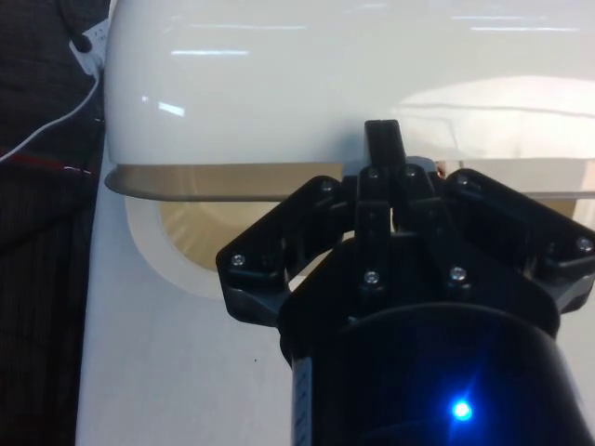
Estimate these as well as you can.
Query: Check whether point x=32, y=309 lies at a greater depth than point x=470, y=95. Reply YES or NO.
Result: YES
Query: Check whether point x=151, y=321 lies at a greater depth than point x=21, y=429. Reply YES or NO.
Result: NO
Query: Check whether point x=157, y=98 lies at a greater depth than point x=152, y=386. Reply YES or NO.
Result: NO
